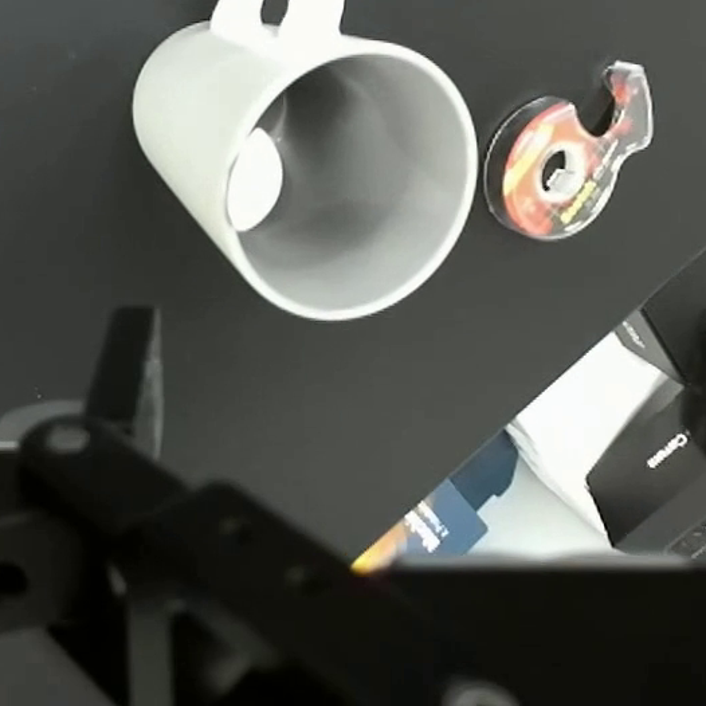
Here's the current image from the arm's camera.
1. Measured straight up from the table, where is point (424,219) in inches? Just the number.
4.5
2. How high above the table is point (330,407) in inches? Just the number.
0.0
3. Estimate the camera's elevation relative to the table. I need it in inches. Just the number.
14.9
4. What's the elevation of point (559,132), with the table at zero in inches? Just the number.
0.6
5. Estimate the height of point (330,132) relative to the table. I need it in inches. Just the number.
1.7
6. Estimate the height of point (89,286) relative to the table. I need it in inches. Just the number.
0.0
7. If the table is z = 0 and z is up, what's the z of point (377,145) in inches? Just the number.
2.9
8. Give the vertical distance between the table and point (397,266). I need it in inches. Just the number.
4.7
